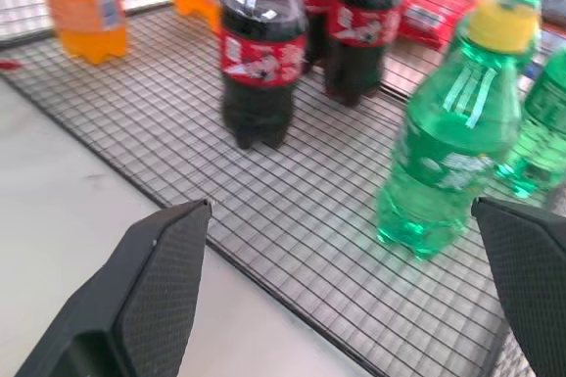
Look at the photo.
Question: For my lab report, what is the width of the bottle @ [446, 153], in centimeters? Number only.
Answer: 5.6

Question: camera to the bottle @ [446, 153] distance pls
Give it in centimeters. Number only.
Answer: 19.4

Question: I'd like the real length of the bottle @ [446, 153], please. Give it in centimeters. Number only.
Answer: 15.4

